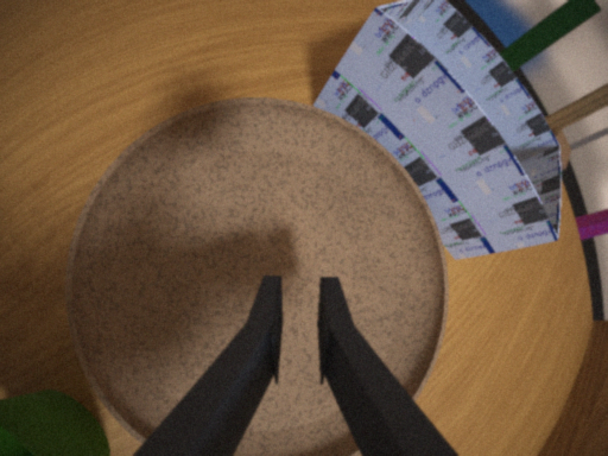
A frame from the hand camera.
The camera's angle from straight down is 22°.
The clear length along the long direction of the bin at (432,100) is 162 mm.
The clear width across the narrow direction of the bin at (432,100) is 112 mm.
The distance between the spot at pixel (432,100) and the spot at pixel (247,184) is 112 mm.
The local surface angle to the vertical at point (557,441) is 0°.
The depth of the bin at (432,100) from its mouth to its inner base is 91 mm.
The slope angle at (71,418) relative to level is 80°.
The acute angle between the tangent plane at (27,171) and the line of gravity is 90°.
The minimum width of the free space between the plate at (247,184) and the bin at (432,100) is 6 mm.
